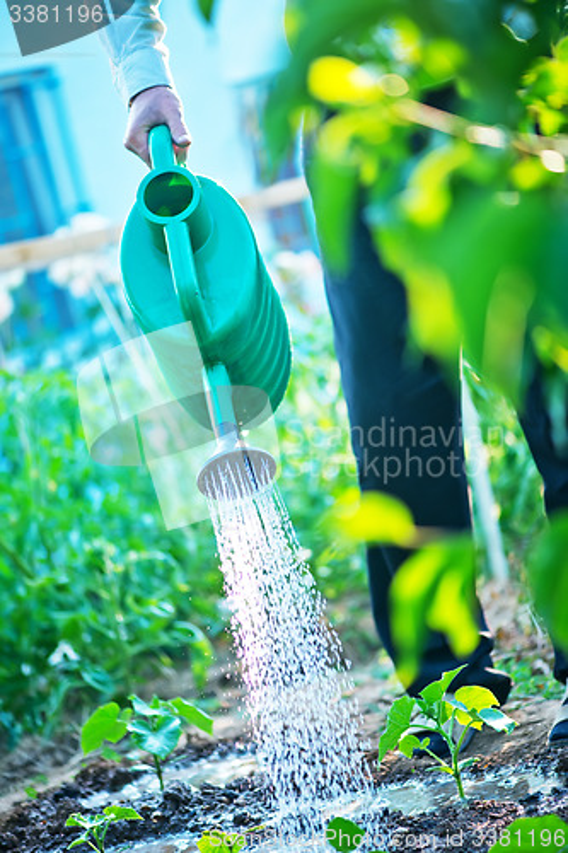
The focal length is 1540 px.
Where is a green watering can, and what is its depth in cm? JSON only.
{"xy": [217, 309], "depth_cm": 195.6}
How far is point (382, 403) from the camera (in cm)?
202.5
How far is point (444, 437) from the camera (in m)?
2.031
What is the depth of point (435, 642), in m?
2.023
